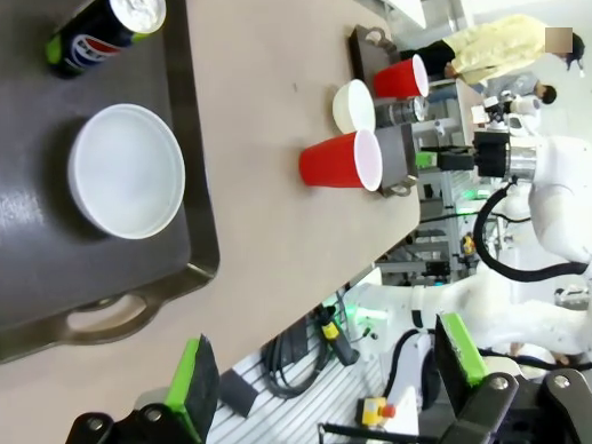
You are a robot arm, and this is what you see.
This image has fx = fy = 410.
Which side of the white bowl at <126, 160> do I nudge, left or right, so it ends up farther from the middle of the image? right
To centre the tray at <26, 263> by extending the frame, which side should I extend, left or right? left
